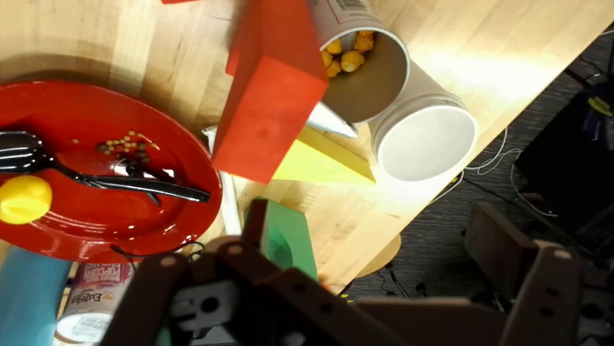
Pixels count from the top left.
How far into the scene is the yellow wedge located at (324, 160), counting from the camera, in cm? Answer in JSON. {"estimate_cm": 37.1}
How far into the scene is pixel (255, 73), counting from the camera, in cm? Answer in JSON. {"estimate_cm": 16.6}
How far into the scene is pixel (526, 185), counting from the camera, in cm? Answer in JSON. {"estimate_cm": 223.1}
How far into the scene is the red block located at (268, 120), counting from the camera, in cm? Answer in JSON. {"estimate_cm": 18.5}
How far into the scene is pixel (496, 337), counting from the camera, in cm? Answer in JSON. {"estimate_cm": 8.3}
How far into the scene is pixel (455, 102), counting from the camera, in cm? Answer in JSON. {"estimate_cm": 26.9}
